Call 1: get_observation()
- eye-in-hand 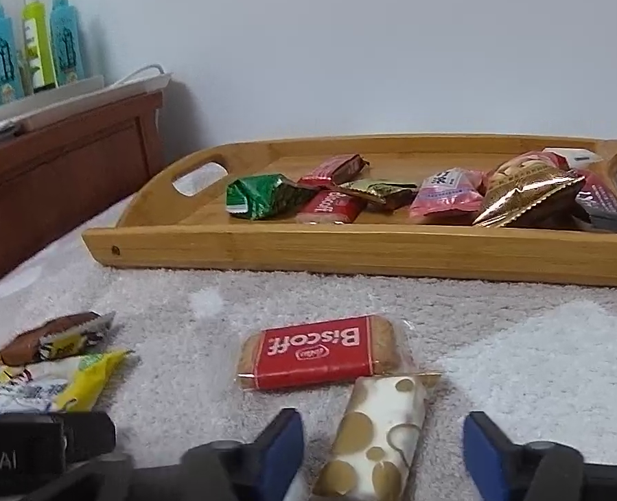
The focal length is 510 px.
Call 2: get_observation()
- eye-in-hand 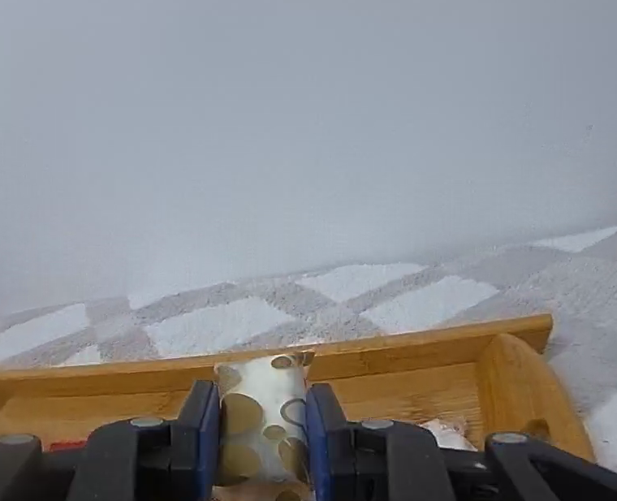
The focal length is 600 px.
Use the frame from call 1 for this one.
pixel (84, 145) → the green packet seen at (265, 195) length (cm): 36.6
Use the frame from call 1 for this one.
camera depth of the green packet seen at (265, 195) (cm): 33.8
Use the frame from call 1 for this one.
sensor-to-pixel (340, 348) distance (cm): 20.1
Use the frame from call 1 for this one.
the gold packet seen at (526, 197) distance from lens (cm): 24.6
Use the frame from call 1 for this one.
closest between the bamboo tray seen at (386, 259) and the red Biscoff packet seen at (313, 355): red Biscoff packet
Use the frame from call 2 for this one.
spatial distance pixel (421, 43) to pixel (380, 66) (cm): 3.7
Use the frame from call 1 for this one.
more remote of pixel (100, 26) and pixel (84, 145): pixel (100, 26)
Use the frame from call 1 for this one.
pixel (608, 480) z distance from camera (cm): 7.3
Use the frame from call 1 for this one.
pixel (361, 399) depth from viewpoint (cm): 15.5
